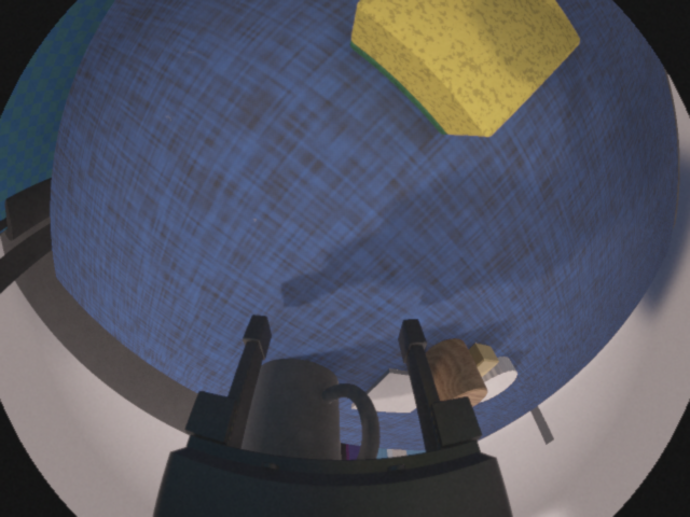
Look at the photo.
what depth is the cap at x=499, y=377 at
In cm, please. About 16.1cm
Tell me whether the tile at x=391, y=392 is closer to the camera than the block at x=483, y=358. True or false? False
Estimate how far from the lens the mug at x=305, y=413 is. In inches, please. About 4.6in
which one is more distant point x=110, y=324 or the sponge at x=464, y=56 Point x=110, y=324
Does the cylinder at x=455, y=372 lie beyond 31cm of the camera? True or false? False
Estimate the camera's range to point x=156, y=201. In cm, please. About 9.3cm
